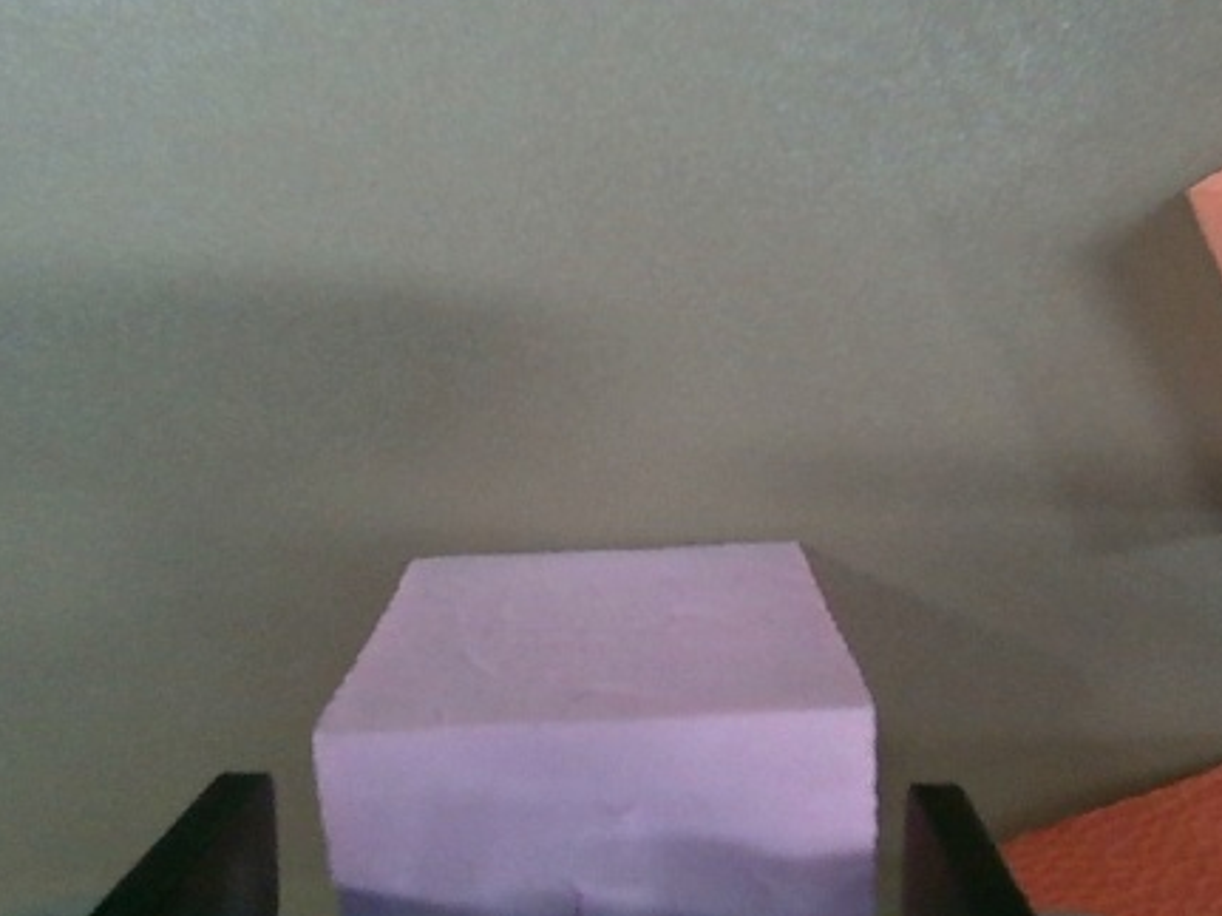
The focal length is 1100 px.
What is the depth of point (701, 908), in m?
0.121
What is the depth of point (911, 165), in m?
0.166
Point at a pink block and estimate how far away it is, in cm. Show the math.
Pixel: (599, 769)
Edge pixels: (324, 819), (874, 819)
Size in pixels = 874 - 324 = 550 px
Actual size ~ 6.0 cm
Distance = focal length * actual size / size in pixels = 1100 * 6.0 / 550 = 12.0 cm
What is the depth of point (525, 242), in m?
0.166
